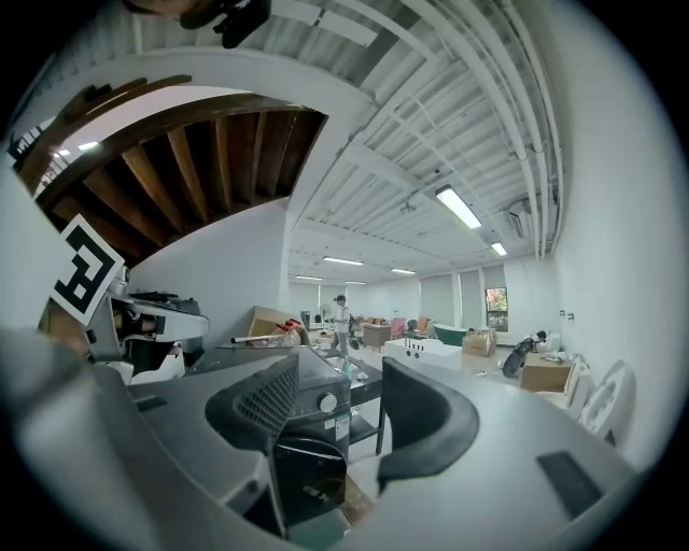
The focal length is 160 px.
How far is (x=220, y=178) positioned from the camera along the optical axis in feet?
3.263

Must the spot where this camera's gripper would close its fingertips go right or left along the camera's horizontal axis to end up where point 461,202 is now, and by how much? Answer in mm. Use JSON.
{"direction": "right", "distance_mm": 1362}

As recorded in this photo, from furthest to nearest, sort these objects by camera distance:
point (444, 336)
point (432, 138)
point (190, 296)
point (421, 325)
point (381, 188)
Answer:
point (421, 325) → point (444, 336) → point (381, 188) → point (190, 296) → point (432, 138)

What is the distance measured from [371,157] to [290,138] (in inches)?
30.02

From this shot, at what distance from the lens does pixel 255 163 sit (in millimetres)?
1094

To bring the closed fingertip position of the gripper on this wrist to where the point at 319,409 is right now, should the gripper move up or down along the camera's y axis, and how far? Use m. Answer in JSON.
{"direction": "down", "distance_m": 0.382}

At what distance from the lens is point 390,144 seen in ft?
4.073

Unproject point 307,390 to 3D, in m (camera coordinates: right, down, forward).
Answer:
(-0.106, 0.354, 0.451)

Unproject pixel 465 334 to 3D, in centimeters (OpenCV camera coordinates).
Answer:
(369.9, 164.5, 397.1)

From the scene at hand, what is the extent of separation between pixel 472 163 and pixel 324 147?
5.125 ft

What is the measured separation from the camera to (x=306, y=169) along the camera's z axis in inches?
52.01

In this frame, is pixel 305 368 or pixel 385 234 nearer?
pixel 305 368

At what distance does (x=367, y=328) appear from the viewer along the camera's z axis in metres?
4.837

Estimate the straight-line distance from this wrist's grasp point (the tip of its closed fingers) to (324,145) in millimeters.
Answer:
1472

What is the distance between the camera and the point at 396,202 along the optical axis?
2.151 metres

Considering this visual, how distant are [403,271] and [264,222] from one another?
15.217ft

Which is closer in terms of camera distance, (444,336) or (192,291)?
(192,291)

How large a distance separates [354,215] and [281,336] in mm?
2176

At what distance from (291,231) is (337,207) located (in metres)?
0.923

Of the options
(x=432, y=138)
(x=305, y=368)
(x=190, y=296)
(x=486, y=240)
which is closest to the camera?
(x=305, y=368)

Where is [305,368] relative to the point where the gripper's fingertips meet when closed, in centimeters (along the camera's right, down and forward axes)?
(-14.3, 32.5, 51.7)

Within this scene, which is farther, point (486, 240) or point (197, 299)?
point (486, 240)

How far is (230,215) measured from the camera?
5.105ft

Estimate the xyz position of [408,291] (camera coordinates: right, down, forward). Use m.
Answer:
(2.427, 0.445, 5.548)

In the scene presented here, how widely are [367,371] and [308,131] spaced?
2.077 m

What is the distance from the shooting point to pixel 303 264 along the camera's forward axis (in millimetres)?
4974

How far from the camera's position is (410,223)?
2714 mm
